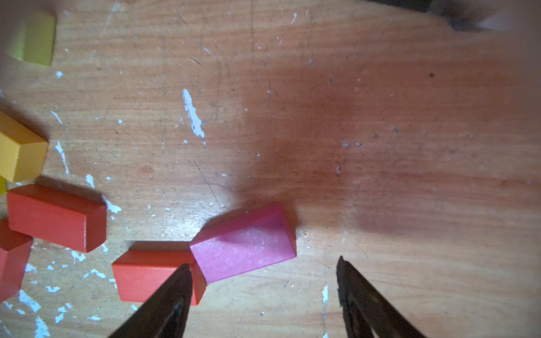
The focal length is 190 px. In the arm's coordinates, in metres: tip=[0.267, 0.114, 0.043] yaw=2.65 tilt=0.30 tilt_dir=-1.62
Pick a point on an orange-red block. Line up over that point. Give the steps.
Orange-red block: at (141, 269)
Spot straight below the gripper: (269, 253)
Error right in the image ≈ -0.086 m
Error up in the image ≈ -0.020 m
Image right, in the arm's axes = (cos(yaw), sin(yaw)) = (cos(2.65), sin(2.65)) = (-0.882, 0.472)
Image up, in the arm's axes = (-sin(yaw), cos(yaw)) = (-0.472, -0.882)
Move = error right * image right + error up * image up = -0.086 * (-0.882, 0.472) + (-0.020) * (-0.472, -0.882) = (0.085, -0.023) m
New position = tip + move = (0.267, 0.114) + (0.085, -0.023) = (0.352, 0.091) m
Distance to move = sqrt(0.085^2 + (-0.023)^2) = 0.088 m
Already lined up (within 0.02 m)? 0.088 >= 0.02, so no
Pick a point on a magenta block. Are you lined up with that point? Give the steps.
Magenta block: at (243, 244)
Spot straight below the gripper: (269, 253)
Error right in the image ≈ -0.017 m
Error up in the image ≈ 0.004 m
Image right, in the arm's axes = (cos(yaw), sin(yaw)) = (cos(2.65), sin(2.65)) = (-0.882, 0.472)
Image up, in the arm's axes = (-sin(yaw), cos(yaw)) = (-0.472, -0.882)
Move = error right * image right + error up * image up = -0.017 * (-0.882, 0.472) + 0.004 * (-0.472, -0.882) = (0.013, -0.012) m
New position = tip + move = (0.267, 0.114) + (0.013, -0.012) = (0.280, 0.102) m
Distance to move = sqrt(0.013^2 + (-0.012)^2) = 0.018 m
Lined up (within 0.02 m)? 0.018 < 0.02, so yes
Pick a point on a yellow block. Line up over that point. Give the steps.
Yellow block: at (40, 25)
Spot straight below the gripper: (269, 253)
Error right in the image ≈ -0.135 m
Error up in the image ≈ 0.119 m
Image right, in the arm's axes = (cos(yaw), sin(yaw)) = (cos(2.65), sin(2.65)) = (-0.882, 0.472)
Image up, in the arm's axes = (-sin(yaw), cos(yaw)) = (-0.472, -0.882)
Move = error right * image right + error up * image up = -0.135 * (-0.882, 0.472) + 0.119 * (-0.472, -0.882) = (0.063, -0.169) m
New position = tip + move = (0.267, 0.114) + (0.063, -0.169) = (0.330, -0.055) m
Distance to move = sqrt(0.063^2 + (-0.169)^2) = 0.180 m
Already lined up (within 0.02 m)? 0.180 >= 0.02, so no
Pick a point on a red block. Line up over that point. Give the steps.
Red block: at (51, 215)
Spot straight below the gripper: (269, 253)
Error right in the image ≈ -0.146 m
Error up in the image ≈ 0.012 m
Image right, in the arm's axes = (cos(yaw), sin(yaw)) = (cos(2.65), sin(2.65)) = (-0.882, 0.472)
Image up, in the arm's axes = (-sin(yaw), cos(yaw)) = (-0.472, -0.882)
Move = error right * image right + error up * image up = -0.146 * (-0.882, 0.472) + 0.012 * (-0.472, -0.882) = (0.123, -0.079) m
New position = tip + move = (0.267, 0.114) + (0.123, -0.079) = (0.390, 0.035) m
Distance to move = sqrt(0.123^2 + (-0.079)^2) = 0.146 m
Already lined up (within 0.02 m)? 0.146 >= 0.02, so no
